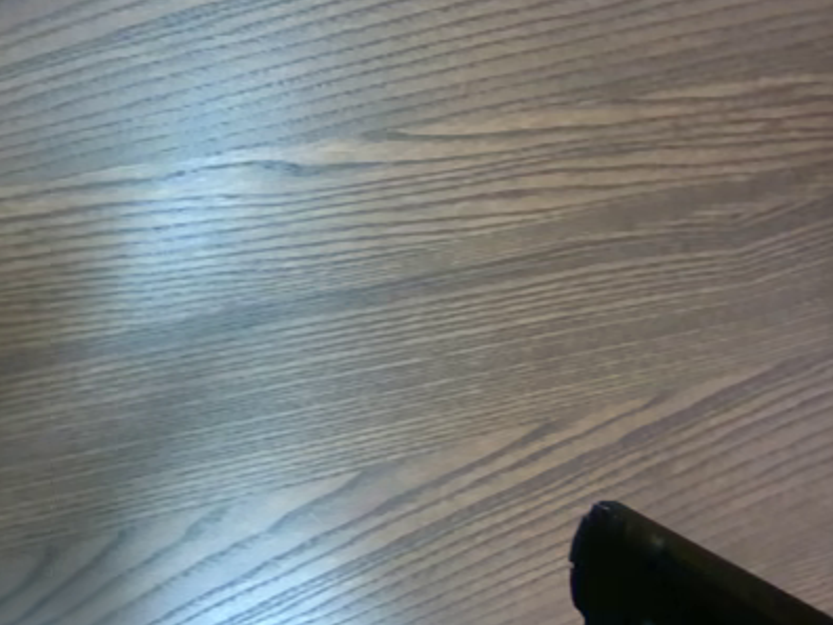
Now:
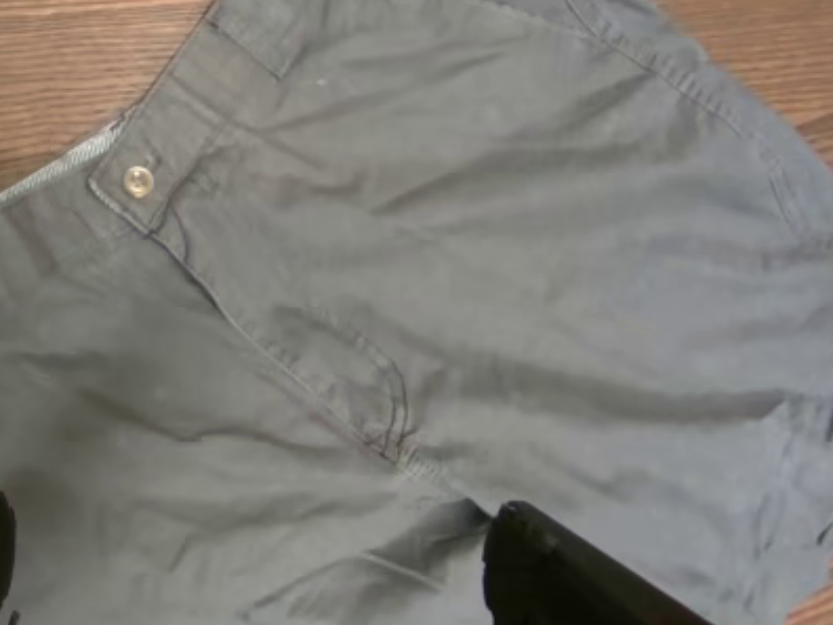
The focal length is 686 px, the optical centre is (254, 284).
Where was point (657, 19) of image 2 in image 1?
out of view
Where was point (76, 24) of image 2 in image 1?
out of view
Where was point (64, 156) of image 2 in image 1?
out of view
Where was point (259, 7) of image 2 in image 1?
out of view
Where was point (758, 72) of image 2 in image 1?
out of view
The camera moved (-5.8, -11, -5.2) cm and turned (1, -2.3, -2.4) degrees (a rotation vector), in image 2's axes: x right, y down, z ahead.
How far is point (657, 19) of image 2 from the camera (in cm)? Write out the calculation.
Same point in image 1: out of view, so can't triangulate
Estimated depth ~ 39.6 cm
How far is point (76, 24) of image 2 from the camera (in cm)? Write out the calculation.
Same point in image 1: out of view, so can't triangulate
Estimated depth ~ 33.8 cm
